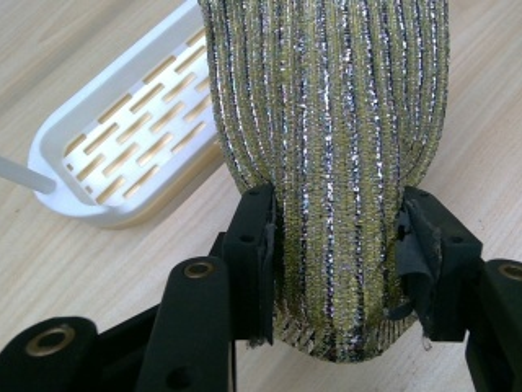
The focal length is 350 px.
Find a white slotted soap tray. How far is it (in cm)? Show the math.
Pixel: (121, 146)
Opposite edges: (97, 77), (185, 180)
Span in the image = √((185 − 97)² + (180 − 77)²) = 135 px
Actual span ≈ 7.0 cm
Depth = focal length × actual span / span in the image = 350 × 7.0 / 135 = 18.1 cm
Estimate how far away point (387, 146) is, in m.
0.088
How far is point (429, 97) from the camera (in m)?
0.099
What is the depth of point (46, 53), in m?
0.219
